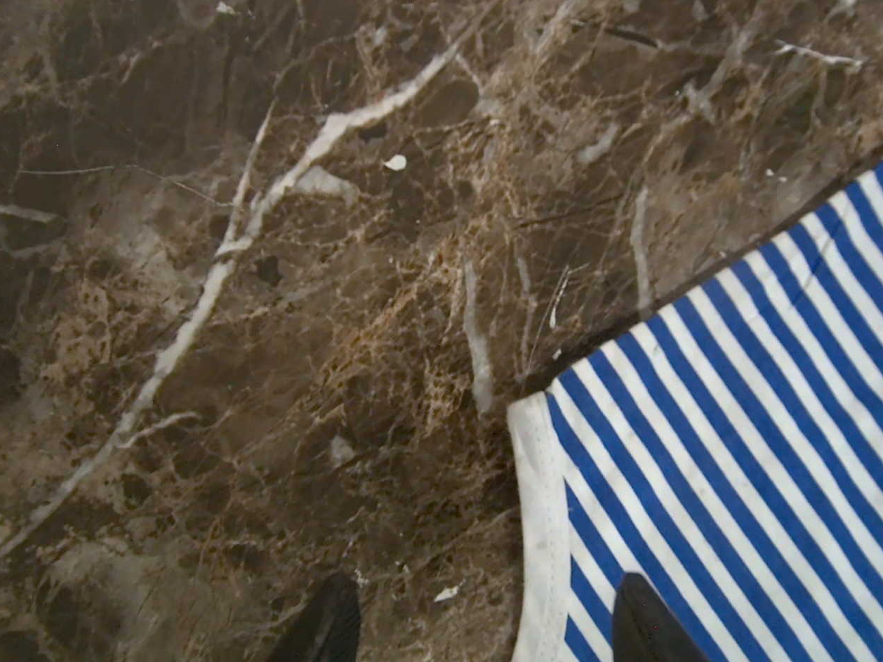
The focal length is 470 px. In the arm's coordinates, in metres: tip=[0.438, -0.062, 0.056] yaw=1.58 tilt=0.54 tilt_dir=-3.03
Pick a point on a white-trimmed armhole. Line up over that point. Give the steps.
White-trimmed armhole: pixel (540, 458)
Going straight down, the gripper lands at: (495, 524)
Error right in the image ≈ 0.013 m
Error up in the image ≈ 0.019 m
Image right, in the arm's axes = (cos(yaw), sin(yaw)) = (cos(1.58), sin(1.58)) = (-0.009, 1.000)
Image up, in the arm's axes = (-sin(yaw), cos(yaw)) = (-1.000, -0.009)
Move = error right * image right + error up * image up = 0.013 * (-0.009, 1.000) + 0.019 * (-1.000, -0.009) = (-0.019, 0.013) m
New position = tip + move = (0.438, -0.062) + (-0.019, 0.013) = (0.419, -0.049) m
Distance to move = sqrt((-0.019)^2 + 0.013^2) = 0.023 m
Already lined up (within 0.02 m)? 0.023 >= 0.02, so no
